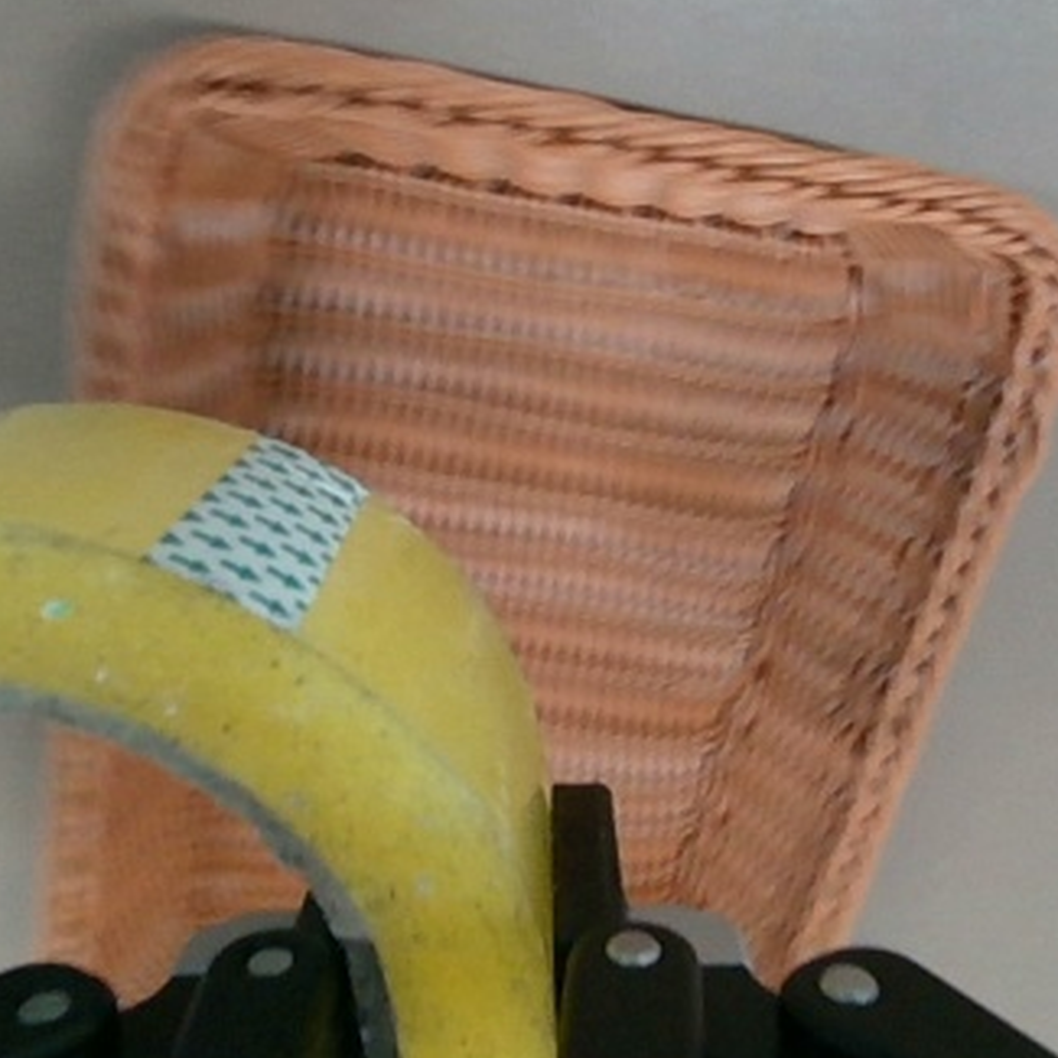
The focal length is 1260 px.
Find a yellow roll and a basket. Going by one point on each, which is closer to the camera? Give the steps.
Yellow roll: at (174, 584), depth ≈ 10.4 cm
Basket: at (708, 389), depth ≈ 36.6 cm
Compare the depths: 10.4 < 36.6
Answer: yellow roll
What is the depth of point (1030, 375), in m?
0.315
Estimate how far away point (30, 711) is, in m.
0.107
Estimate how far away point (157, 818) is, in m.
0.376
